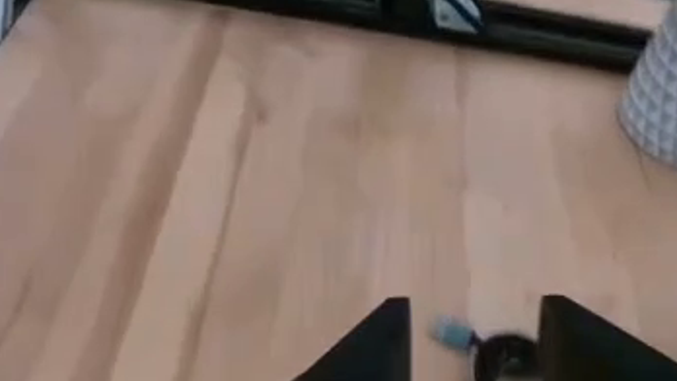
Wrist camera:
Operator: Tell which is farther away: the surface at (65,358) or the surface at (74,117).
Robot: the surface at (74,117)
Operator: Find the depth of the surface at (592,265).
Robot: around 19.7 inches
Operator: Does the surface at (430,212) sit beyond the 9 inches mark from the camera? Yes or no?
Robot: yes
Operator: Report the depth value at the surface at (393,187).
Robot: around 21.0 inches
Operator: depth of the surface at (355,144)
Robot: around 22.1 inches
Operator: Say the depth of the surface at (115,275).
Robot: around 17.8 inches
